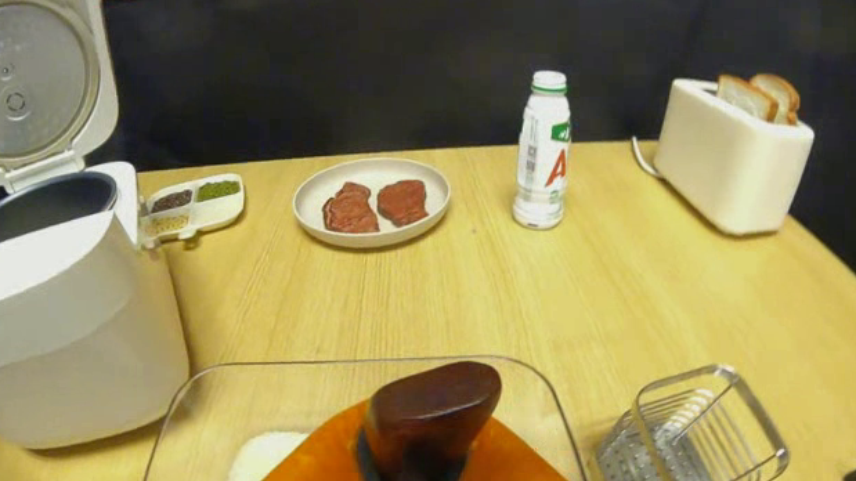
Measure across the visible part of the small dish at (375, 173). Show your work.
Real size ≈ 19.3 cm
Edges: (293, 203), (448, 203)
Size in pixels = 448 − 293 = 155 px
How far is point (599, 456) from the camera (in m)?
0.210
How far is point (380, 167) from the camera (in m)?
0.613
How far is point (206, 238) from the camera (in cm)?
50.8
